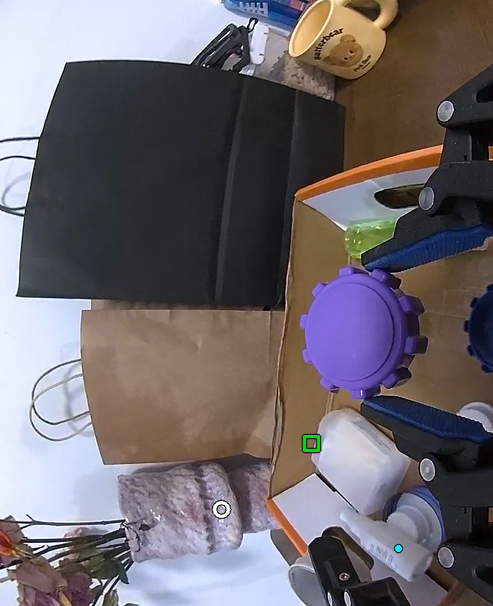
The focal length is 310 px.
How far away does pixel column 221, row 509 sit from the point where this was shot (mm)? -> 307 millimeters
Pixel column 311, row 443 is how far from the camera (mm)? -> 308 millimeters
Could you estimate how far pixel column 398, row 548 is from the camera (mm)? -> 150 millimeters
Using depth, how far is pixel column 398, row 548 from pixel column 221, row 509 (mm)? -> 221 millimeters
